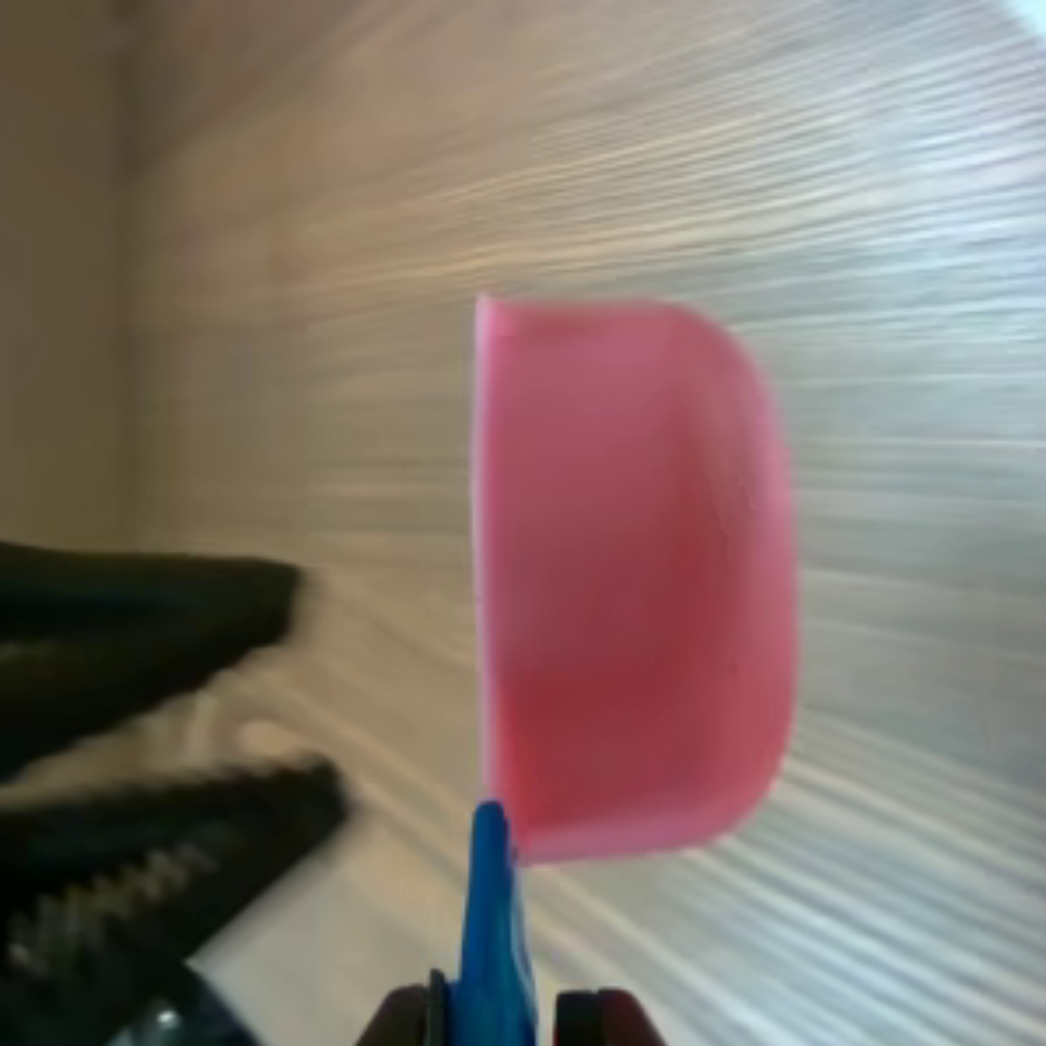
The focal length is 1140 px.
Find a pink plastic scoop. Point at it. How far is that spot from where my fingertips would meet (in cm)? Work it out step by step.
Where the fingertips would meet: at (517, 1044), depth ≈ 9.5 cm
Pink plastic scoop: at (638, 536), depth ≈ 11.6 cm
Forward = object depth - fingertip depth = 11.6 - 9.5 = 2.1 cm
Right of the fingertips ≈ 1.2 cm
Down from the fingertips ≈ -4.4 cm
Distance = √(forward² + right² + down²) = √(2.1² + 1.2² + (-4.4)²) = 5.0 cm
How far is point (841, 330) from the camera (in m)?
0.286
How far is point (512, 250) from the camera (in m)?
0.398
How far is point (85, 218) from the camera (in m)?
0.731
